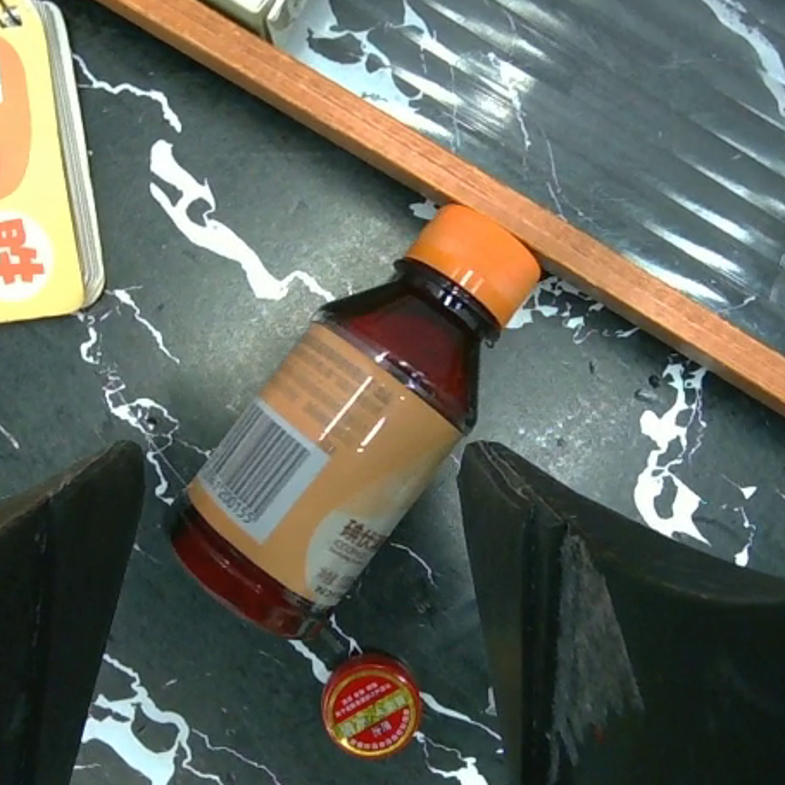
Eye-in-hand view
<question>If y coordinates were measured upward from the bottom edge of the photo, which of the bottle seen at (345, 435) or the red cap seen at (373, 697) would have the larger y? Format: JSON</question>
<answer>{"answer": "the bottle"}</answer>
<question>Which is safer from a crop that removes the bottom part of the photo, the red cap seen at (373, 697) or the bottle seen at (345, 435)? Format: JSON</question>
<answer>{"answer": "the bottle"}</answer>
